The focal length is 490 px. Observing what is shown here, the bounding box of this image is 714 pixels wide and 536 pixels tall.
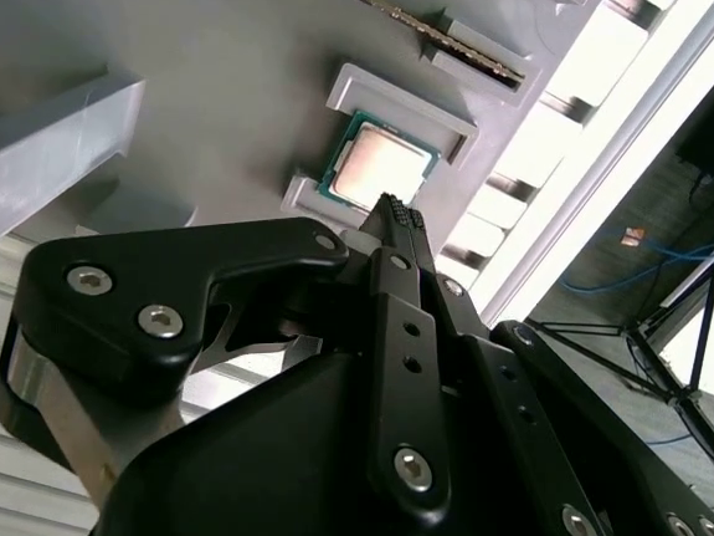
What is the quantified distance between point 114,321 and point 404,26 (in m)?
0.15

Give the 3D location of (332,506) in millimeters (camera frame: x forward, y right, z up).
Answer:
(62, -3, -30)

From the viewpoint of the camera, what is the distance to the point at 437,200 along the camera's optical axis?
21.4 cm

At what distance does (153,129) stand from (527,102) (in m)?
0.15

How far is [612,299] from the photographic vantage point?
1.29m

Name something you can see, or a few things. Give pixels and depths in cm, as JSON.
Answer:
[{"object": "cpu", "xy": [378, 164], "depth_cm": 19.1}]

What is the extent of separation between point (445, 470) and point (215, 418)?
3.2 cm

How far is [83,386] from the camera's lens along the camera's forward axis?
2.81 inches

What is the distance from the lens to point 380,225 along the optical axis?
152 millimetres

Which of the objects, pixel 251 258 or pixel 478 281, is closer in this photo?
pixel 251 258

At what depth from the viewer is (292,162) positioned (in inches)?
8.10

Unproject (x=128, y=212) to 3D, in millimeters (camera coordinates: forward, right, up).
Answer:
(198, -93, 23)

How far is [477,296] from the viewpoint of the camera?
0.25 m

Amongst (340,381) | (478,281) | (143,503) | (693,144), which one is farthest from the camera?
(693,144)

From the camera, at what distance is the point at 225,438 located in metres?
0.07

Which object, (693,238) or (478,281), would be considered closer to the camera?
(478,281)

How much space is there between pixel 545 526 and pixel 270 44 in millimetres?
176

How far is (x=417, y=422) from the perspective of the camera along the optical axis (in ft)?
0.24
